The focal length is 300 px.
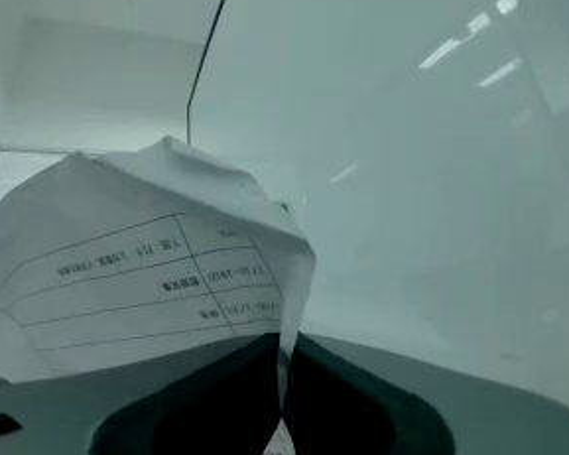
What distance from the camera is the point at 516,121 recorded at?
0.100 m

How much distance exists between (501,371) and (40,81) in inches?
142.87

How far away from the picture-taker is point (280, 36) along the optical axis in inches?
11.68

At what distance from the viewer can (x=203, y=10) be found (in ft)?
7.948

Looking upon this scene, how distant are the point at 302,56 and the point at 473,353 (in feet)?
0.881

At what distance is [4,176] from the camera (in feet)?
7.100

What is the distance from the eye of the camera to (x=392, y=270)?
16.9 centimetres

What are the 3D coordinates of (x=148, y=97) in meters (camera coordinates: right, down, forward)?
(-1.423, -1.328, 2.738)

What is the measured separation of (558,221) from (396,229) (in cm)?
8.4

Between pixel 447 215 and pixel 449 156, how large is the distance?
0.029 meters

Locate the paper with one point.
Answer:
(130, 257)

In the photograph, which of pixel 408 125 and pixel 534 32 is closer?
pixel 534 32

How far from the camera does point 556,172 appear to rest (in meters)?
0.089

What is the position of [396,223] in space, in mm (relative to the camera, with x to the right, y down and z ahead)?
(64, -1, 163)

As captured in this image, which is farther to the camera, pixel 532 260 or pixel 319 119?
pixel 319 119

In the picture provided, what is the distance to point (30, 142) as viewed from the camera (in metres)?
2.254

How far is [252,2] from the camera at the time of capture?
375 mm
